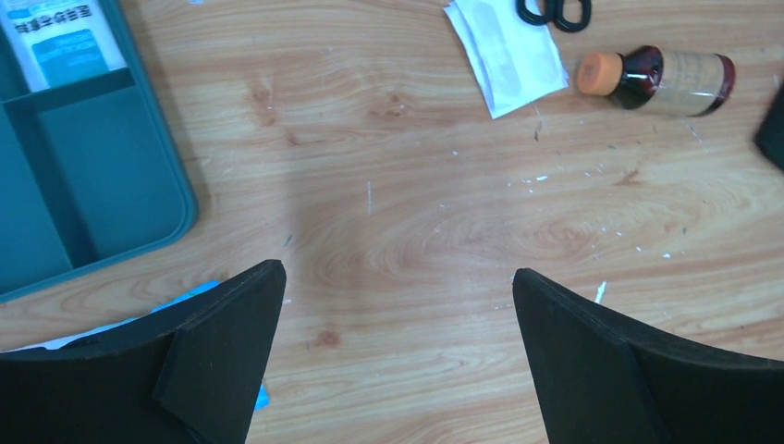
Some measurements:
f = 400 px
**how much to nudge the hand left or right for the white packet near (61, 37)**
Left by 21.4 cm.

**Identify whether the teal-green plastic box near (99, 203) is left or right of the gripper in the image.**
Left.

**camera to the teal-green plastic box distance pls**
Around 25.7 cm.

